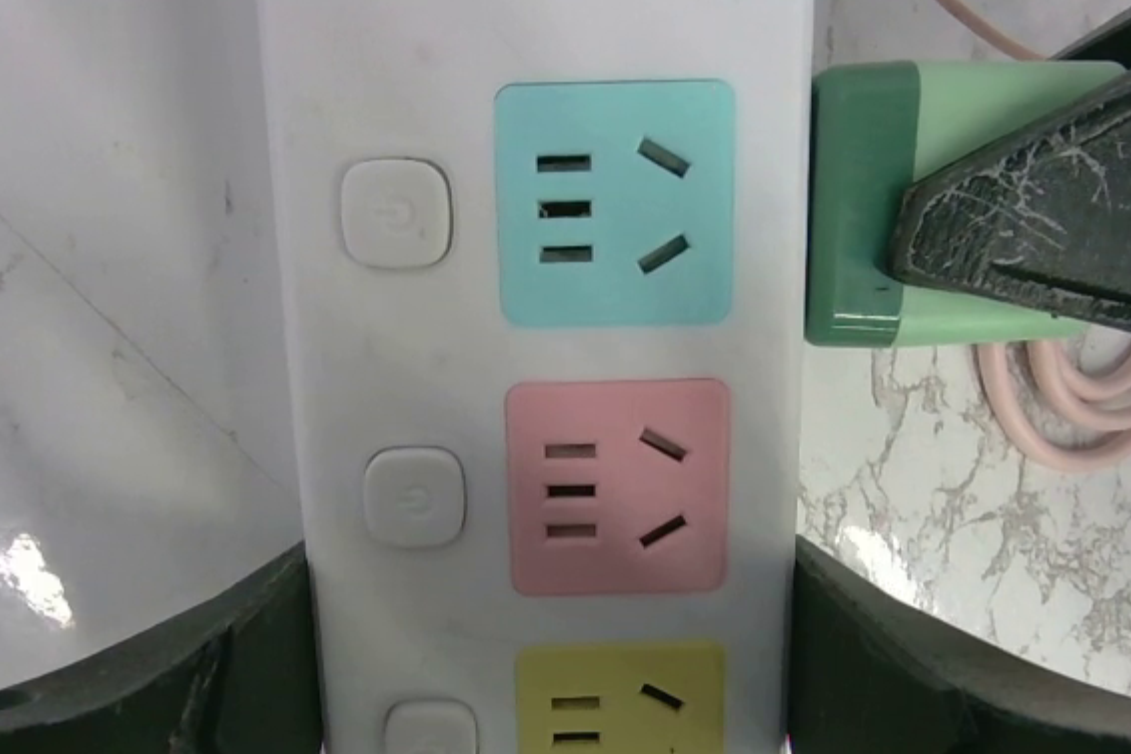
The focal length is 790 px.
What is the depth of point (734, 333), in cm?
11.5
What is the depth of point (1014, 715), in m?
0.069
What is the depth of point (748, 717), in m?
0.127
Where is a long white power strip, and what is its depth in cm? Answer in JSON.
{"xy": [540, 173], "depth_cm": 11.0}
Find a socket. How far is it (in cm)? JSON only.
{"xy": [620, 723], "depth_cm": 12.7}
